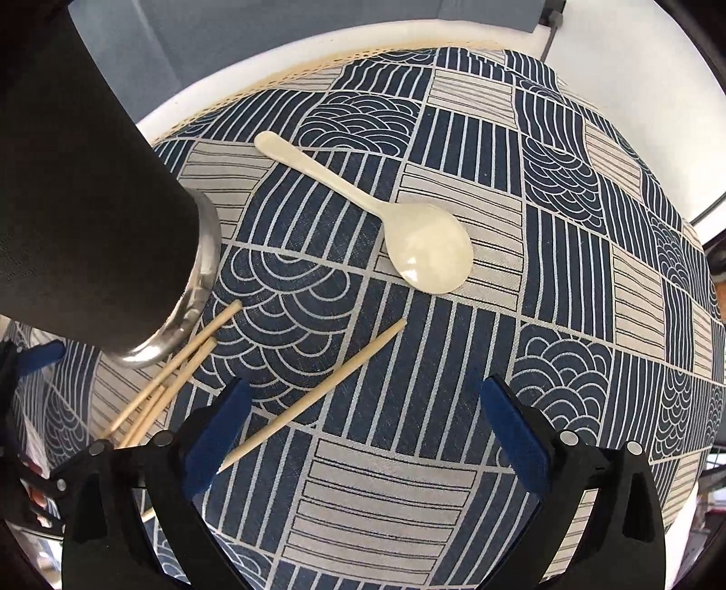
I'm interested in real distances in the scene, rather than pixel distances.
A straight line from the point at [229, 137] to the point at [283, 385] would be 17.3 cm long.
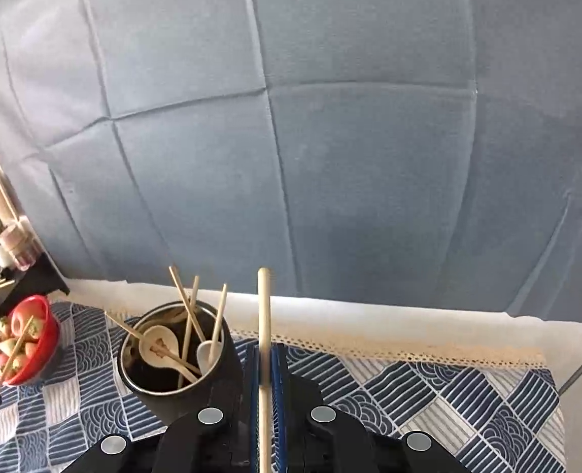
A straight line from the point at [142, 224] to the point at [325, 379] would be 34.9 cm long.
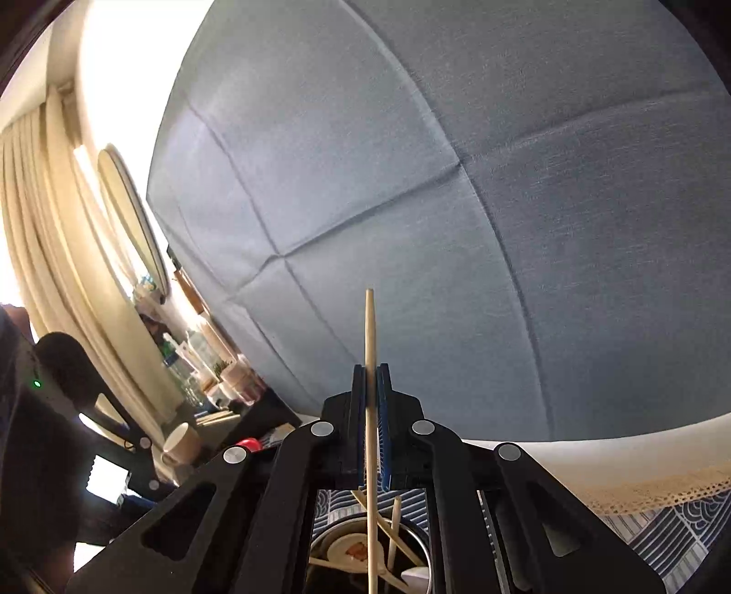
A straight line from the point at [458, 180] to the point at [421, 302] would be 10.6 cm long.
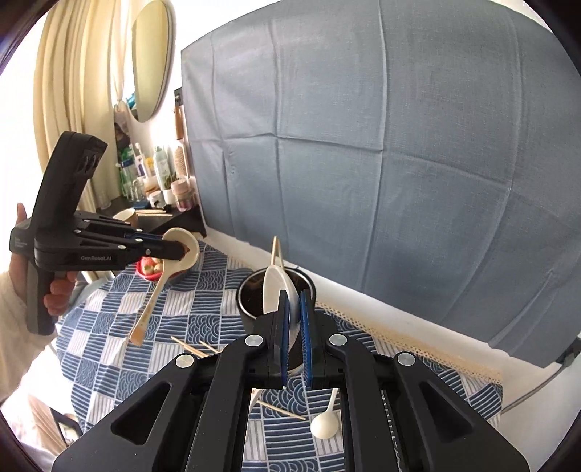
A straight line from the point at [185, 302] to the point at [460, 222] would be 57.3 cm long.
